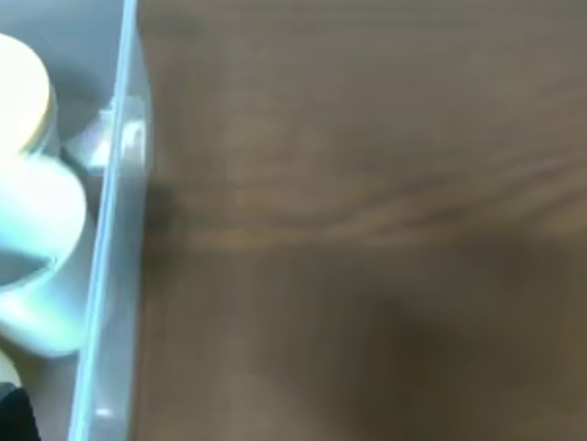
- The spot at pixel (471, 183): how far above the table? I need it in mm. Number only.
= 0
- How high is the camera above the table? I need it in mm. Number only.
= 318
